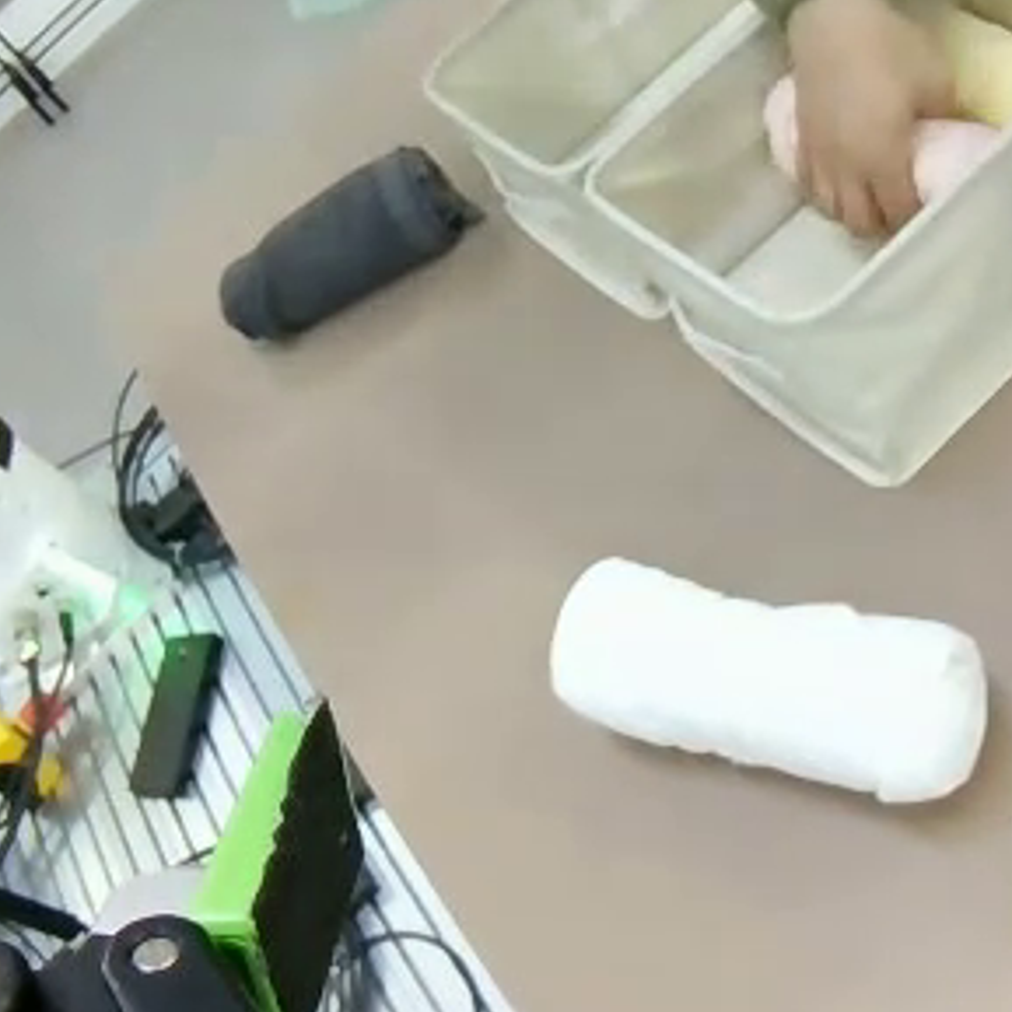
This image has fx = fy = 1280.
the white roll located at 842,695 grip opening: 75 mm
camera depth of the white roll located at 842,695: 553 mm
